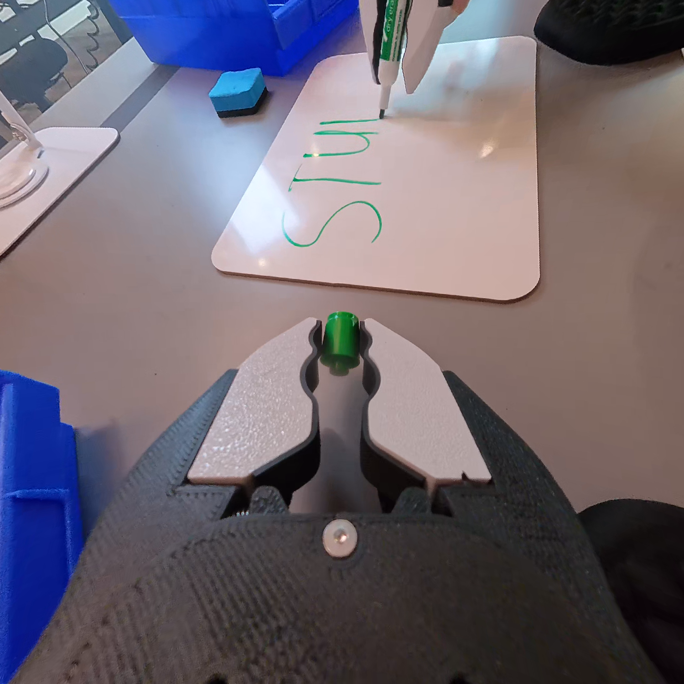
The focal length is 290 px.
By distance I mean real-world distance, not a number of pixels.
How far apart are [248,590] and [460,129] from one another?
1.040ft

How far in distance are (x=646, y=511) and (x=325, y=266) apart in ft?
0.649

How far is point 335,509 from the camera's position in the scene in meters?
0.138

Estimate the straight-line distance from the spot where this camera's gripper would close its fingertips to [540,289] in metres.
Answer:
0.122

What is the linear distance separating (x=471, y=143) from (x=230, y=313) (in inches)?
9.24

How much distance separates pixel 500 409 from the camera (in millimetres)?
145

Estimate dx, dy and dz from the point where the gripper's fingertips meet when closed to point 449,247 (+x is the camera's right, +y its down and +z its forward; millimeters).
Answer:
(72, -55, 48)

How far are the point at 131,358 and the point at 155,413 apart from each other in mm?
49

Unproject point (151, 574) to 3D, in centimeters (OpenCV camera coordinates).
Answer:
(-3.0, 3.7, 4.5)

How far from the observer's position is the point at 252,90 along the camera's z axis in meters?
0.306

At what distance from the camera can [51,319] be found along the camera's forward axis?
9.02 inches

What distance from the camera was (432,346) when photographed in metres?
0.166

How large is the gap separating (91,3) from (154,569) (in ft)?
14.210

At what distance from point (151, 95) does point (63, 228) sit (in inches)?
9.61

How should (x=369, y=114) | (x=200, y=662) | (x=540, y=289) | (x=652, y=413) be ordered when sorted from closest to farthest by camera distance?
1. (x=200, y=662)
2. (x=652, y=413)
3. (x=540, y=289)
4. (x=369, y=114)

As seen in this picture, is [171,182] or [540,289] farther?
[171,182]

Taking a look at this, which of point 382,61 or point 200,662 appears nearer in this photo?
point 200,662

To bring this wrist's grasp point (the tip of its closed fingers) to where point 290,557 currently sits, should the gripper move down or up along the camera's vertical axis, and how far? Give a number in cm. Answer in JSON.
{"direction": "down", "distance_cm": 4.4}

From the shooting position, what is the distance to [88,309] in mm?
227

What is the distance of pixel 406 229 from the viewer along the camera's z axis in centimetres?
20.6

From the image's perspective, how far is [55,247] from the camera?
271 millimetres

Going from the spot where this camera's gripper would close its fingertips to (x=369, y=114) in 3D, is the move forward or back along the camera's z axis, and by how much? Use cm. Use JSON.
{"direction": "forward", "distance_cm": 13.2}

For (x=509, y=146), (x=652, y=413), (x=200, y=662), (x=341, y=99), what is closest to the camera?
(x=200, y=662)

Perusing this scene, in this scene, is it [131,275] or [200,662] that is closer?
[200,662]

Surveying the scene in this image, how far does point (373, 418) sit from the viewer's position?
0.078m

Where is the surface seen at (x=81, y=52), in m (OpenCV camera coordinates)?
(-2.343, -2.596, 2.577)

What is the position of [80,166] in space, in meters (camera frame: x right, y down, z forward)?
(-0.295, -0.198, 0.324)
